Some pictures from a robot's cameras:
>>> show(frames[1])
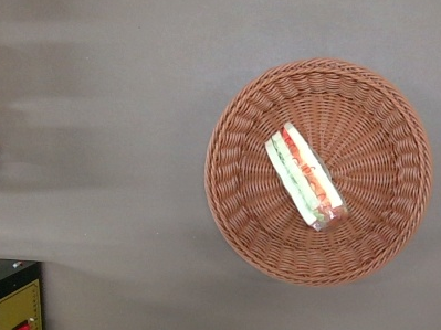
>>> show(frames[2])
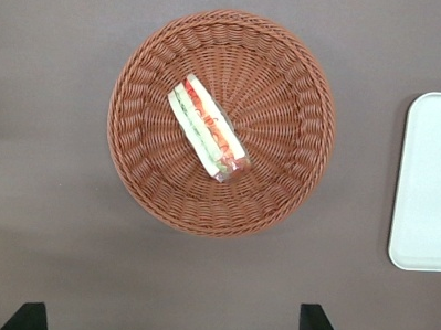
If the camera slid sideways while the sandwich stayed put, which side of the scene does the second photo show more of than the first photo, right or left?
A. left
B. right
B
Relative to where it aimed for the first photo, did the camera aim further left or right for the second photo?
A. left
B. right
B
